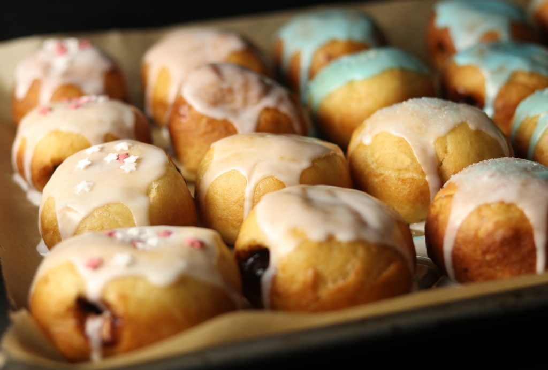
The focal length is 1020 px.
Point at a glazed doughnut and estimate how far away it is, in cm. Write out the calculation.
Location: (131, 288)
Endpoints: (30, 309), (236, 265)
Span in pixels = √((236 − 30)² + (309 − 265)²) = 211 px
True span ≈ 7.5 cm
Depth = focal length × true span ÷ span in pixels = 1020 × 7.5 ÷ 211 = 36.3 cm
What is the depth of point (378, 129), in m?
0.471
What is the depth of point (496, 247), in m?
0.394
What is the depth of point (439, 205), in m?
0.418
